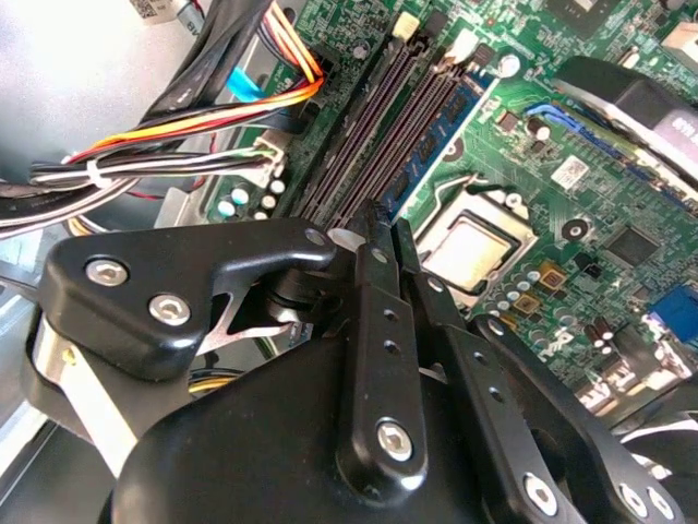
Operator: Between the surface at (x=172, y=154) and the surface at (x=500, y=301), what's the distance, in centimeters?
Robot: ~17.0 cm
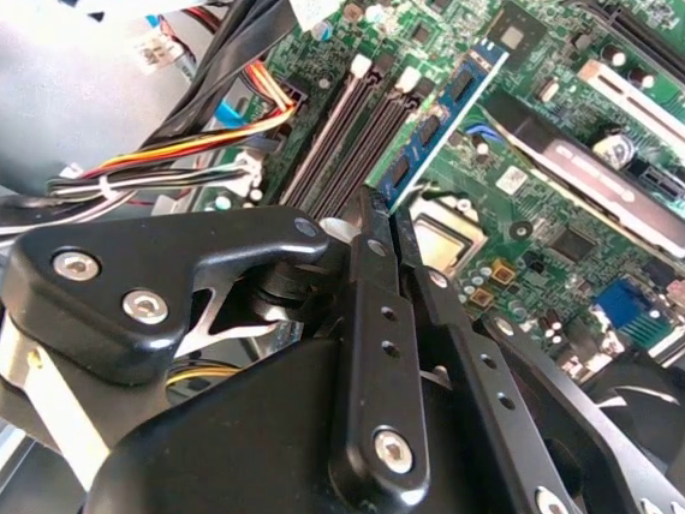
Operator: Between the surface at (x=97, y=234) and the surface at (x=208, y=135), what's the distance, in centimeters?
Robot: ~11.4 cm
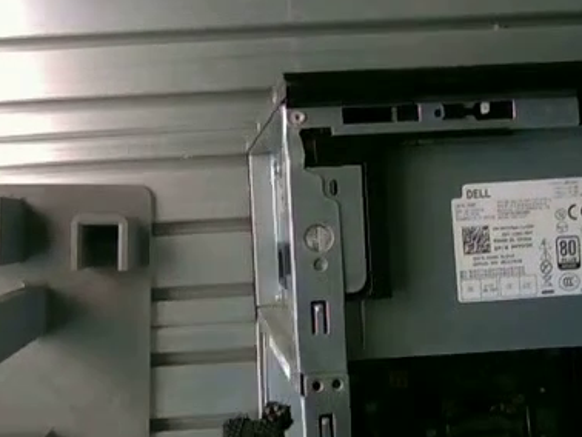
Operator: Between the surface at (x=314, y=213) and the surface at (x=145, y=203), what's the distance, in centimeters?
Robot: ~18.2 cm
